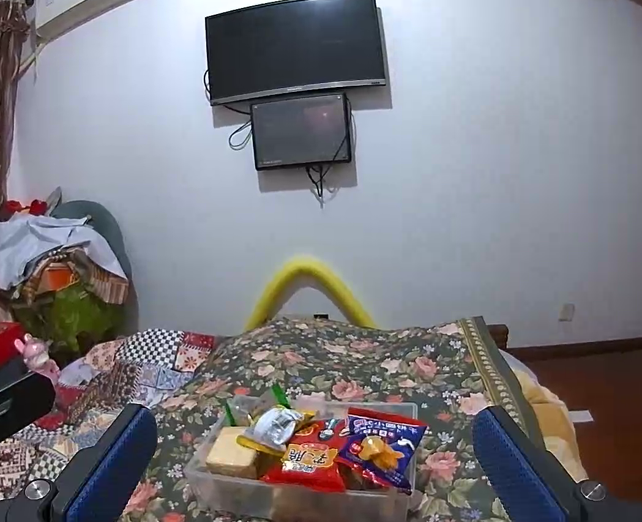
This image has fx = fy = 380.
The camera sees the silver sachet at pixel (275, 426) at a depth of 39.3 cm.
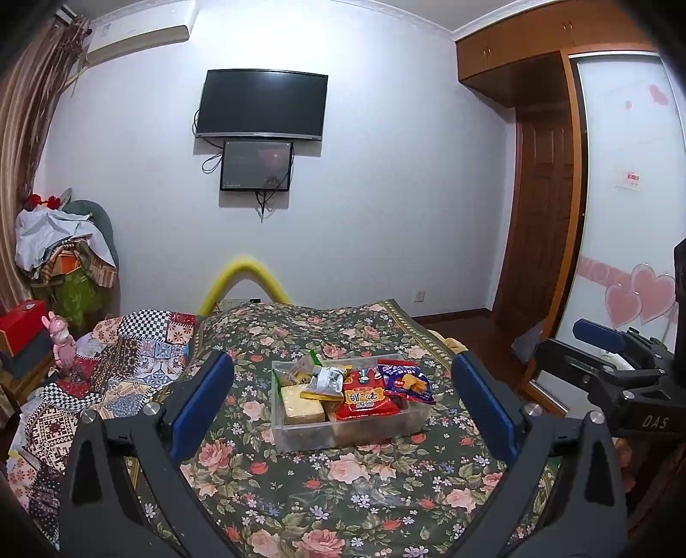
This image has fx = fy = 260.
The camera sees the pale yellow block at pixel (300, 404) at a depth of 35.7 cm.
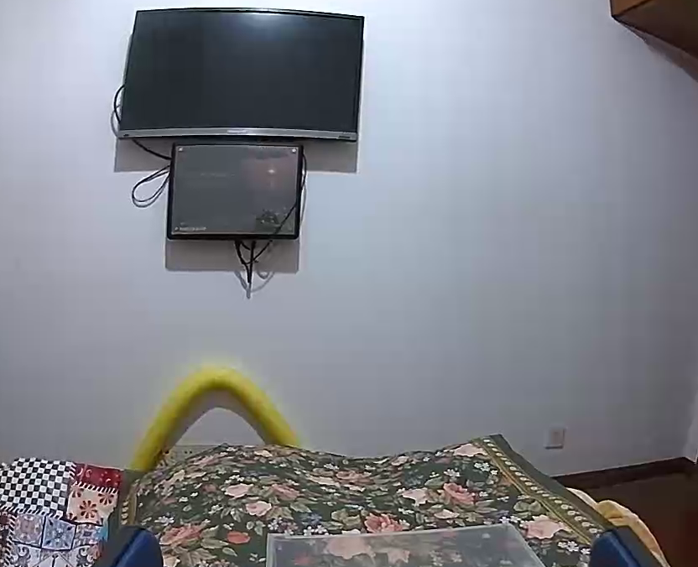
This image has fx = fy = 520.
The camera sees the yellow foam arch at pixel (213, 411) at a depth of 157.3 cm.
